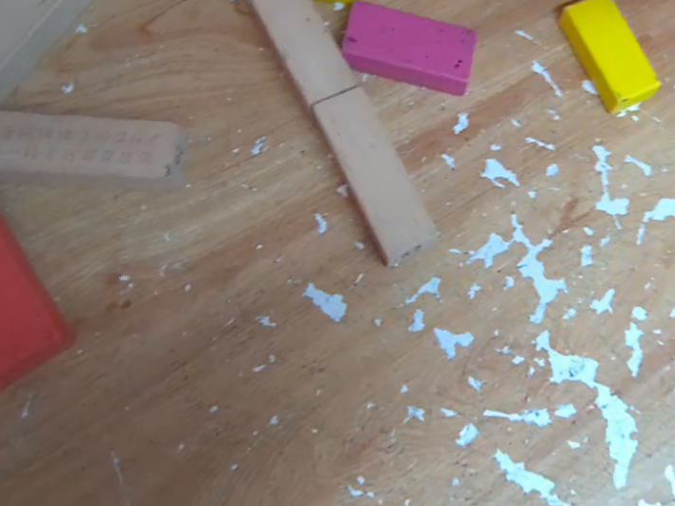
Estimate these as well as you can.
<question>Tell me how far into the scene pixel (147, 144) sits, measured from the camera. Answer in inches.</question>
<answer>11.8 in</answer>
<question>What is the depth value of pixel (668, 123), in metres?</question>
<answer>0.305 m</answer>
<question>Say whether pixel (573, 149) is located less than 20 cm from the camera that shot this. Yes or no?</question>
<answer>no</answer>
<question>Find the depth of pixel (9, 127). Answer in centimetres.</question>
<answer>30.5 cm</answer>
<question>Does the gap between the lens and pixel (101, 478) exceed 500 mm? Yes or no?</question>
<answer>no</answer>
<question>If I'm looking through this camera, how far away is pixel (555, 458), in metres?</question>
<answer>0.267 m</answer>
